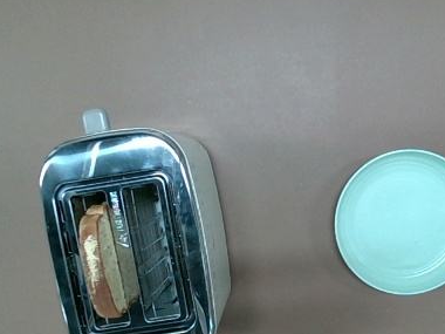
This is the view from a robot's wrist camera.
[request] Please determine how far apart pixel <236, 267> and the toaster at <133, 251> are.
(A) 4.3 in
(B) 15.0 in
(C) 8.0 in
[reply] (C) 8.0 in
[request] What is the depth value of the toaster at <133, 251>?
(A) 37.2 in
(B) 18.5 in
[reply] (B) 18.5 in
[request] In this photo, does the empty pale green plate at <407, 219> lie less than 40 in from the point the shot was taken from?
(A) No
(B) Yes
[reply] (B) Yes
[request] Depth to pixel <413, 139>, please.
(A) 11.5 in
(B) 5.6 in
(C) 23.5 in
[reply] (C) 23.5 in
[request] Guess how far pixel <396, 227> is from the lens.
(A) 16.7 in
(B) 23.6 in
[reply] (B) 23.6 in
[request] Taking depth into account, what's the distance between pixel <323, 10> and the empty pale green plate at <407, 219>?
(A) 6.4 in
(B) 12.0 in
(C) 22.5 in
[reply] (B) 12.0 in
[request] How far back from the lens is pixel <234, 246>?
(A) 49.9 in
(B) 24.9 in
[reply] (B) 24.9 in
